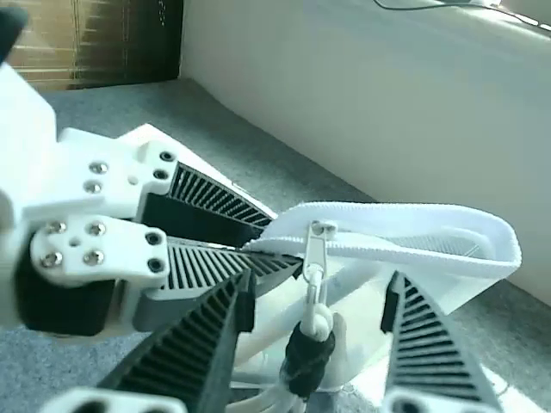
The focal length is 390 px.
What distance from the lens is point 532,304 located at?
0.47 meters

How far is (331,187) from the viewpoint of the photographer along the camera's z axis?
1.914ft

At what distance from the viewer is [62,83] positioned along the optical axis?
72.4 centimetres

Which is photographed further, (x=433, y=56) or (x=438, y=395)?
(x=433, y=56)

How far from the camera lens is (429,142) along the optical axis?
0.51 m

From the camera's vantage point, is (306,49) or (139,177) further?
(306,49)

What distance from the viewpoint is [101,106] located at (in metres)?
0.62

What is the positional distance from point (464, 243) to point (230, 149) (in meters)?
0.46

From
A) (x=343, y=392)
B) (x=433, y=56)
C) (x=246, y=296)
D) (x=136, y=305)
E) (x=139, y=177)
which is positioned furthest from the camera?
(x=433, y=56)

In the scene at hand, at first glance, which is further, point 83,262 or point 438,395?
point 83,262

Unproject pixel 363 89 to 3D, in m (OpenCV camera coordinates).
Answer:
(0.110, -0.166, 0.548)

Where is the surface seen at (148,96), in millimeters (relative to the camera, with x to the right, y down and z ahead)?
(-244, -196, 691)

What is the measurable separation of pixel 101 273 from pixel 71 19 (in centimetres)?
73.5

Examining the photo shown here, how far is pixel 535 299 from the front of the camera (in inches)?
18.97

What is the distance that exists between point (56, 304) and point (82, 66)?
2.459 feet

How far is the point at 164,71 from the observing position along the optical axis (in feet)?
2.73

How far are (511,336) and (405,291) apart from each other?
1.285ft

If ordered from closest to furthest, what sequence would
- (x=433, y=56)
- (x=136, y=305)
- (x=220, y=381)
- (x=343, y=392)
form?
(x=220, y=381) < (x=136, y=305) < (x=343, y=392) < (x=433, y=56)

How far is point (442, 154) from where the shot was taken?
1.668ft

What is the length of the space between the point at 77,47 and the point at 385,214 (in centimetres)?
74.4

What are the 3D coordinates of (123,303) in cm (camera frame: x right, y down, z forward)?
(-5.7, 3.4, 13.7)

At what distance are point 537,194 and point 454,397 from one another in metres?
0.47

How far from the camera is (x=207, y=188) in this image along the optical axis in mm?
192
